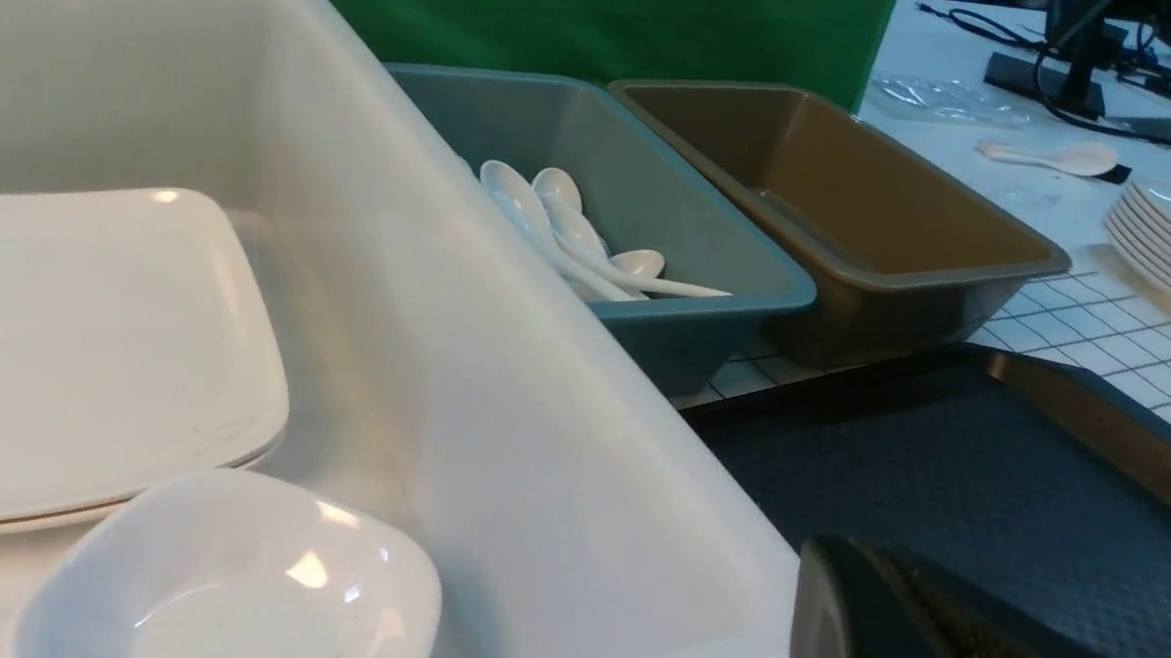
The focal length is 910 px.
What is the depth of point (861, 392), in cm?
58.5
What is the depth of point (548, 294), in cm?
33.2
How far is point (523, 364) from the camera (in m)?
0.333
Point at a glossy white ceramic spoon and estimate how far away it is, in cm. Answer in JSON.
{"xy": [1087, 159], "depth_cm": 108.1}
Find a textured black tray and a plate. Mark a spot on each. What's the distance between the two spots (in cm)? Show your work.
Textured black tray: pixel (962, 453), depth ≈ 55.6 cm
Plate: pixel (241, 603), depth ≈ 33.8 cm
Gap in the image plane ≈ 37.1 cm
Depth gap = 55.6 − 33.8 = 21.8 cm
Total distance = √(gap in the image plane² + depth gap²) = √(37.1² + 21.8²) = 43.0 cm
